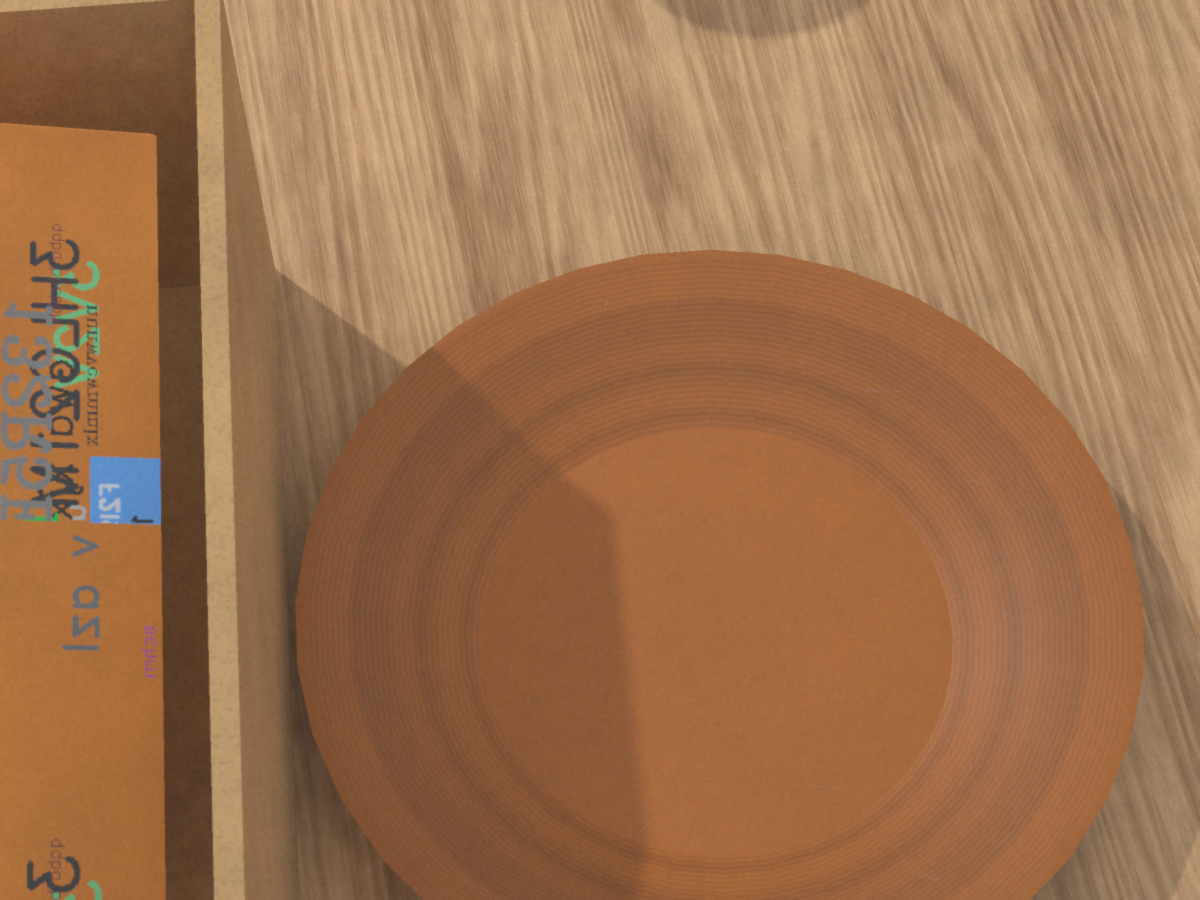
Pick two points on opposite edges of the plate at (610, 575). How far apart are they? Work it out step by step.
True size ≈ 20.2 cm
Edges: (300, 575), (1136, 575)
Apparent size = 1136 - 300 = 836 px
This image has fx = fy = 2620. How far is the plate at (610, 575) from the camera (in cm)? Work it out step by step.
Distance from the camera = focal length × true size / apparent size = 2620 × 20.2 / 836 = 63.3 cm
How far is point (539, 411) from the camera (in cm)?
66.8
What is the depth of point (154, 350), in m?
0.554
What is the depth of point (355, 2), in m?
0.746
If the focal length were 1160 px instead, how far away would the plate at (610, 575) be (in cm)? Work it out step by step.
Distance from the camera = focal length × true size / apparent size = 1160 × 20.2 / 836 = 28.0 cm
